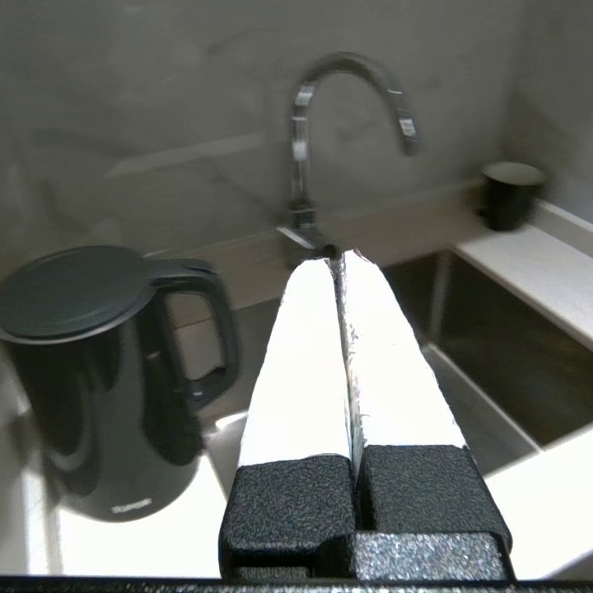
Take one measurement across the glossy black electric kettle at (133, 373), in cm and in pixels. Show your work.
Actual size ≈ 24.7 cm
Endpoints: (70, 249), (189, 481)
Size in pixels = √((189 − 70)² + (481 − 249)²) = 261 px
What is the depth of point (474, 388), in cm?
90.8
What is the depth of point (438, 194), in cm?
96.3
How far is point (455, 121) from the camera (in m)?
0.892
